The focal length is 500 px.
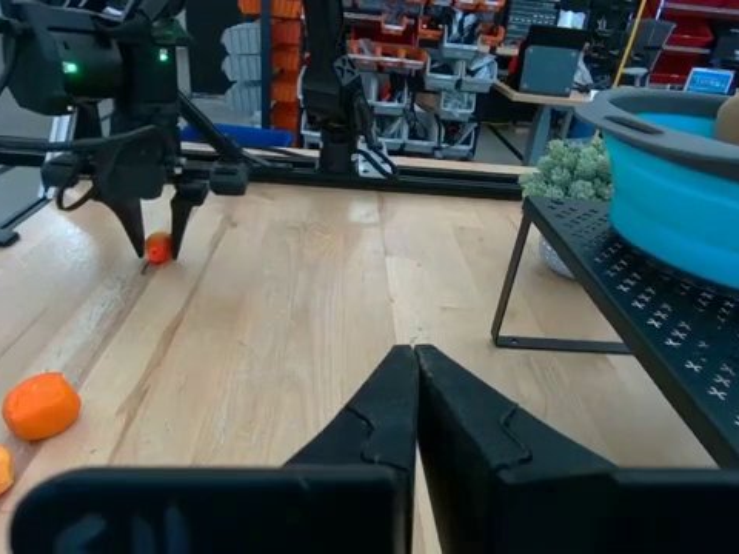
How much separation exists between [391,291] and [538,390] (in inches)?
6.86

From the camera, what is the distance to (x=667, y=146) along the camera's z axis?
215mm

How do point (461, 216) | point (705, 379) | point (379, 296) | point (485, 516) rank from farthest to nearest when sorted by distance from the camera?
1. point (461, 216)
2. point (379, 296)
3. point (705, 379)
4. point (485, 516)

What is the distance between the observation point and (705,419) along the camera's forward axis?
18.7 cm

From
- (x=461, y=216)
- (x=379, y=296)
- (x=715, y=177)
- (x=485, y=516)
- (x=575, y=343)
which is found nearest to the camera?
(x=485, y=516)

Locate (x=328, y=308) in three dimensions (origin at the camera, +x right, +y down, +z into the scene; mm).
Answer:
(-39, 30, 469)

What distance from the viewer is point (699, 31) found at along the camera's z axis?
12.846 feet

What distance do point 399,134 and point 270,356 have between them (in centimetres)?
211.3

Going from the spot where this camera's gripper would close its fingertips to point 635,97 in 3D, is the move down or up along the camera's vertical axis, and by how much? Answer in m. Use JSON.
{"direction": "up", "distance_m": 0.141}

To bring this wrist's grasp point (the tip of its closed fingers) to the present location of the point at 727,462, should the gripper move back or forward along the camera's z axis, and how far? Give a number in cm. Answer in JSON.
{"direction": "forward", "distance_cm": 6.6}

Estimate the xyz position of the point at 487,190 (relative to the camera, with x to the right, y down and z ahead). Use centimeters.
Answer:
(18.0, -13.3, 76.2)

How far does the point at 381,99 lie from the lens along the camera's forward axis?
2311mm

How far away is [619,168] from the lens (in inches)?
11.23

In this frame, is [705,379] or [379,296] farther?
[379,296]

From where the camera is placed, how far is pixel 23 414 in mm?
296

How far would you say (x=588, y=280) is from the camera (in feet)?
0.921

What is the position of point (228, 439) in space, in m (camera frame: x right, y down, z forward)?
(-0.093, 0.107, 0.324)

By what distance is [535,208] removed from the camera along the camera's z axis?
370mm

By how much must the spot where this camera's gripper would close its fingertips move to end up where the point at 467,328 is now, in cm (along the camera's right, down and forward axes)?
(8.1, 2.9, 35.3)

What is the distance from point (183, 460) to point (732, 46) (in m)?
5.018

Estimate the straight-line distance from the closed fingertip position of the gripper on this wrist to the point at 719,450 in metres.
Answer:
0.144

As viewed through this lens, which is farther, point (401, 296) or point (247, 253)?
point (247, 253)

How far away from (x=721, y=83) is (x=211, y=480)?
3.012 metres

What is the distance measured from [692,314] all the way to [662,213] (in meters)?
0.055

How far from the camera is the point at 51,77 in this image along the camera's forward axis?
0.348 m

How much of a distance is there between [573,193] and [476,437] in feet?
1.594

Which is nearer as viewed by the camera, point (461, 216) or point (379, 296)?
point (379, 296)
